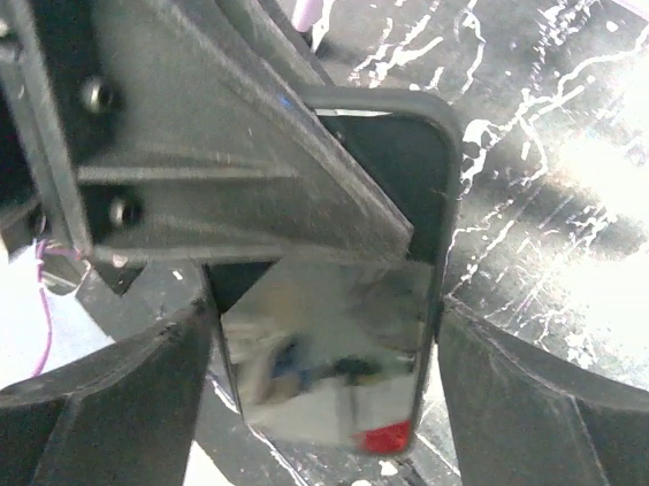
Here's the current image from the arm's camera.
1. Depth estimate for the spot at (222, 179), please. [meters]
The depth of the spot at (222, 179) is 0.108 meters.
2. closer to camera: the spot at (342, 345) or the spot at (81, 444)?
Looking at the spot at (342, 345) and the spot at (81, 444), the camera sits closer to the spot at (81, 444).
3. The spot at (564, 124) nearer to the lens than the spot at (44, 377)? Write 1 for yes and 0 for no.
0
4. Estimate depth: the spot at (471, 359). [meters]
The spot at (471, 359) has a depth from the camera of 0.110 meters.
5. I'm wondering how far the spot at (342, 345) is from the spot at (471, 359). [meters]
In the real scene, the spot at (471, 359) and the spot at (342, 345) are separated by 0.051 meters, point to point.
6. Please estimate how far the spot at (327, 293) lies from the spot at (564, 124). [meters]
distance from the spot at (327, 293) to the spot at (564, 124) is roughly 0.231 meters
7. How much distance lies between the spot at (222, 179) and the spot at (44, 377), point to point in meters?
Between the spot at (222, 179) and the spot at (44, 377), the distance is 0.055 meters.
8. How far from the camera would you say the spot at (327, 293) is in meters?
The distance from the camera to the spot at (327, 293) is 0.139 meters.
